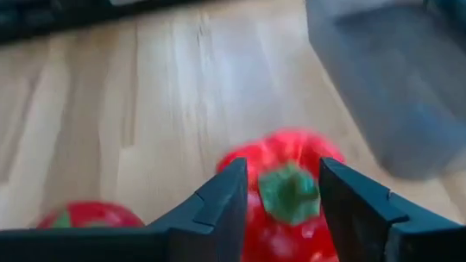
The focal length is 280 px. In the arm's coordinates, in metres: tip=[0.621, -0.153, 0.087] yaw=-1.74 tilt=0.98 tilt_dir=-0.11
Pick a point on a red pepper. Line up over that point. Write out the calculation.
Red pepper: at (288, 198)
Going straight down, the gripper lands at: (290, 199)
Error right in the picture ≈ -0.001 m
Error up in the picture ≈ 0.000 m
Picture right, in the arm's axes = (cos(yaw), sin(yaw)) = (cos(-1.74), sin(-1.74)) = (-0.168, -0.986)
Picture up, in the arm's axes = (-sin(yaw), cos(yaw)) = (0.986, -0.168)
Move = error right × picture right + error up × picture up = -0.001 × (-0.168, -0.986) + 0.000 × (0.986, -0.168) = (0.000, 0.001) m
Target = tip + move = (0.621, -0.153) + (0.000, 0.001) = (0.621, -0.152) m
Length of the move = √(0.000² + 0.001²) = 0.001 m
Lined up already (within 0.02 m)? 0.001 < 0.02, so yes
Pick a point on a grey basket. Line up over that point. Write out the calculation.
Grey basket: at (403, 86)
Going straight down, the gripper lands at: (290, 199)
Error right in the picture ≈ 0.099 m
Error up in the picture ≈ 0.109 m
Picture right, in the arm's axes = (cos(yaw), sin(yaw)) = (cos(-1.74), sin(-1.74)) = (-0.168, -0.986)
Picture up, in the arm's axes = (-sin(yaw), cos(yaw)) = (0.986, -0.168)
Move = error right × picture right + error up × picture up = 0.099 × (-0.168, -0.986) + 0.109 × (0.986, -0.168) = (0.091, -0.116) m
Target = tip + move = (0.621, -0.153) + (0.091, -0.116) = (0.712, -0.269) m
Length of the move = √(0.091² + (-0.116)²) = 0.147 m
Lined up already (within 0.02 m)? 0.147 ≥ 0.02, so no
